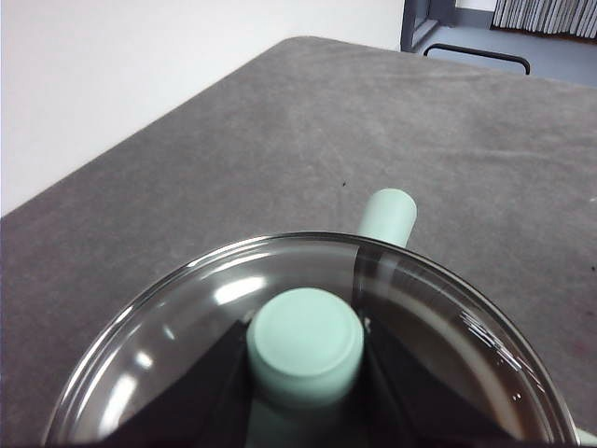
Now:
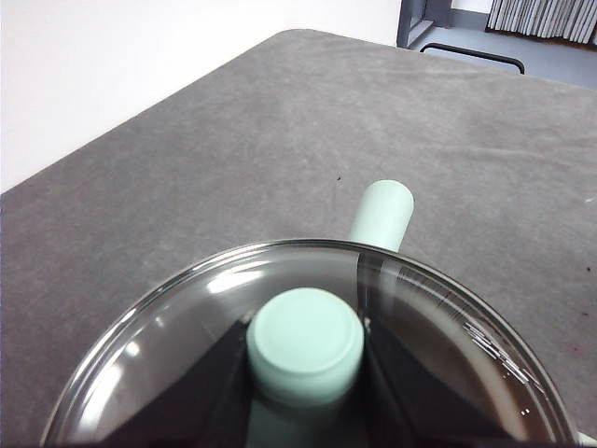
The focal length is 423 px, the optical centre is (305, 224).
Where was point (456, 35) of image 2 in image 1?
[461, 35]
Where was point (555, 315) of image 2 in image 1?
[560, 315]
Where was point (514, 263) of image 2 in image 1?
[519, 264]
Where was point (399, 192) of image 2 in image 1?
[402, 200]
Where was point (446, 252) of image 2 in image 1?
[451, 255]
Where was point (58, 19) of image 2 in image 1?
[67, 36]
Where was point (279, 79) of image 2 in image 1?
[283, 87]
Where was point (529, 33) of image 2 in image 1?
[535, 29]
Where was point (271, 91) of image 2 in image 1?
[276, 98]
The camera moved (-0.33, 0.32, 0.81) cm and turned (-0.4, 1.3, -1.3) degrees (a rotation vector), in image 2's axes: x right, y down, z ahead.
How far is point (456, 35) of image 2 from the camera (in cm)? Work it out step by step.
In image 1: (461, 35)
Lens distortion: small
Without the rotation = (461, 35) rotated by (0.4, -1.3, 1.3) degrees = (455, 36)
Shift in x = 455 − 456 = -1 px, too small to triangulate
Depth by eye ≈ 283.9 cm
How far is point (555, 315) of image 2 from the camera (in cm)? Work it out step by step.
In image 1: (560, 315)
Lens distortion: small
Without the rotation = (560, 315) rotated by (0.4, -1.3, 1.3) degrees = (545, 316)
Shift in x = 545 − 555 = -10 px
Pixels from centre = 545 − 305 = 240 px
Depth = (focal length × move right − pixels from centre × move ahead) ÷ shift = (423 × (-0.33) − 240 × 0.81) ÷ (-10) = (-139.59 − 194.4) ÷ (-10) = -333.99 ÷ (-10) = 33.4 cm
